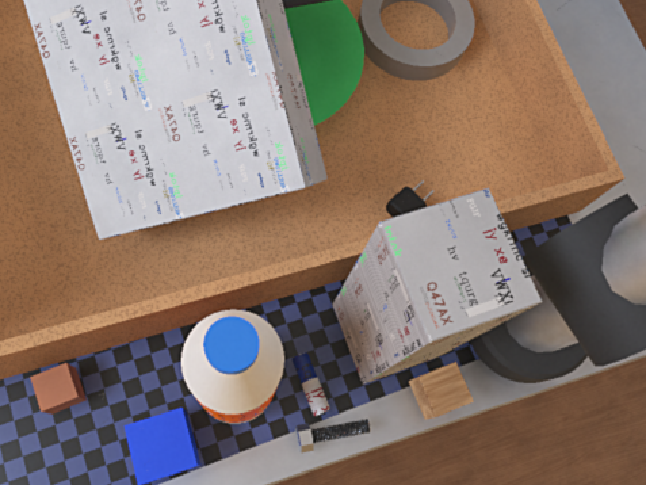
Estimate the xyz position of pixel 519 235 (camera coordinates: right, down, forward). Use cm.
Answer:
(18.1, -0.7, 58.9)

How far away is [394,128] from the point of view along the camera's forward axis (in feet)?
1.999

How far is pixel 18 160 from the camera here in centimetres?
55.4

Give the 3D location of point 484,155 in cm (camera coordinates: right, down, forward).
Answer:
(15.4, -8.3, 61.1)

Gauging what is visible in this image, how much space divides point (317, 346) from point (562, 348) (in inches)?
7.92

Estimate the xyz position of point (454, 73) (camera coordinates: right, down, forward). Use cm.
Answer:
(13.1, -16.8, 63.7)

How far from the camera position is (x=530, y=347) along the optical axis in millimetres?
513

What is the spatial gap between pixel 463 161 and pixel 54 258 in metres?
0.380

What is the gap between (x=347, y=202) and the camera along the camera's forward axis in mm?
578

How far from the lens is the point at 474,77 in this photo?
0.639m

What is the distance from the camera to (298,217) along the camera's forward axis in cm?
56.8

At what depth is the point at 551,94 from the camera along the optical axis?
0.584 metres

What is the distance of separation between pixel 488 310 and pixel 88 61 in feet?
1.099

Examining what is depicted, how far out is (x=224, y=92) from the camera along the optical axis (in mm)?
440

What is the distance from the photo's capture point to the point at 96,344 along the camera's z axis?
1.601ft

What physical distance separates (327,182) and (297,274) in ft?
0.423
